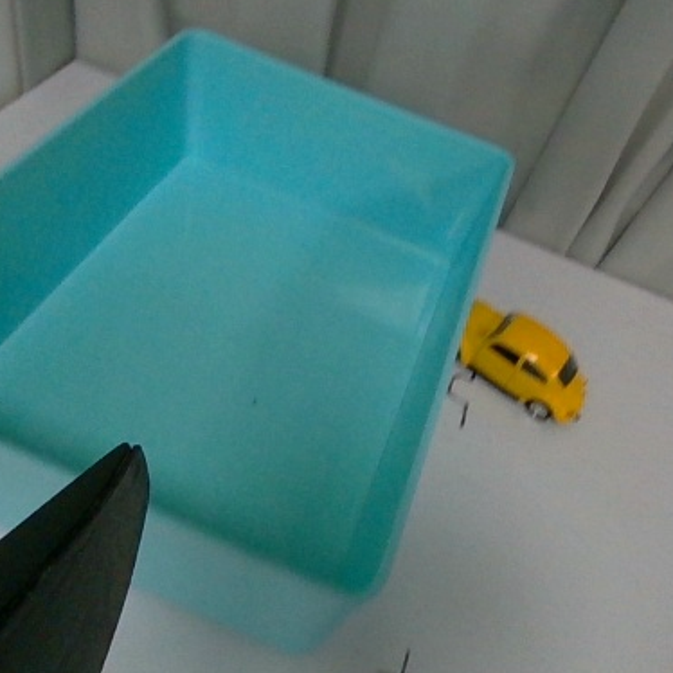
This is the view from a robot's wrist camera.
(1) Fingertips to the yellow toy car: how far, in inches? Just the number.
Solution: 14.2
